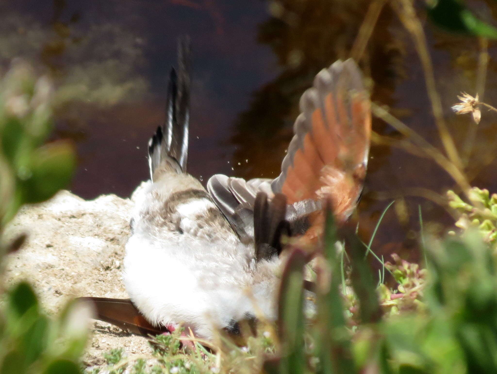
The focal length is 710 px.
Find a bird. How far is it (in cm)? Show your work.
Position in the image: (236, 214)
Opposite edges: (117, 324), (363, 87)
Span in pixels = √((363 - 117)² + (324 - 87)²) = 342 px
True span ≈ 18.0 cm
Depth = focal length × true span / span in pixels = 710 × 18.0 / 342 = 37.4 cm
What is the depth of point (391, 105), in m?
0.423
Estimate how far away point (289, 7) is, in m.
0.410
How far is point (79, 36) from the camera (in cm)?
43.4
